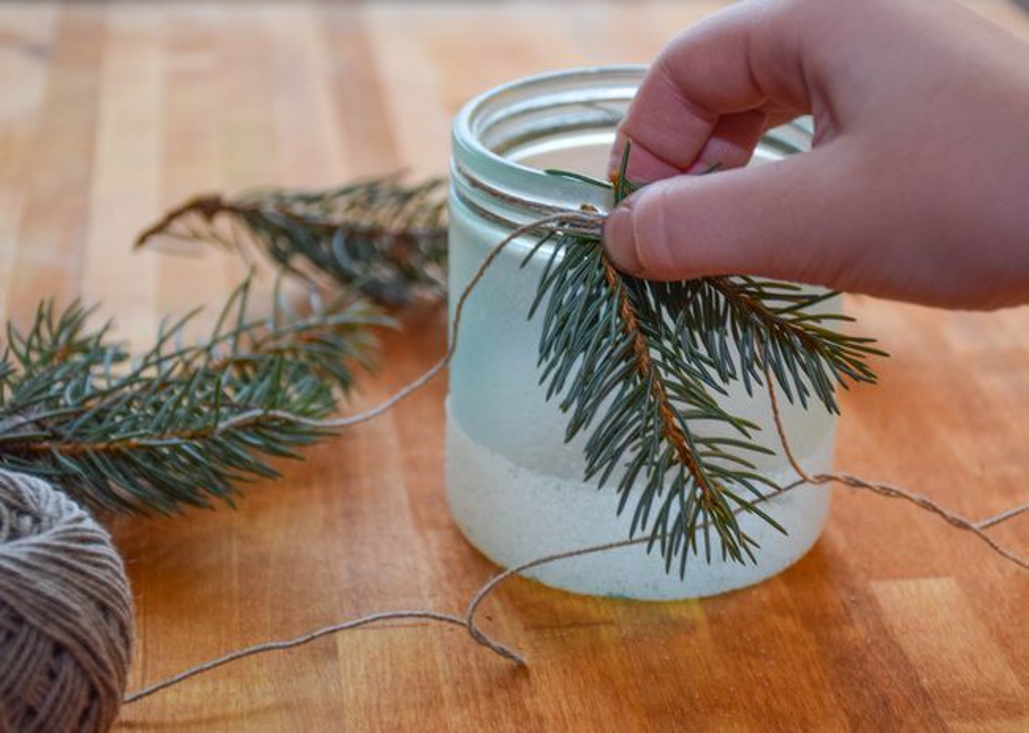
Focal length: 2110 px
To grasp the spruce sprig seen at [679, 382], the gripper must open about 0.058 meters.
A ruler laid along the jar mouth seen at [553, 135] would read about 0.081 meters.
The real width of the frosted glass jar seen at [504, 375] is roughly 0.087 meters.
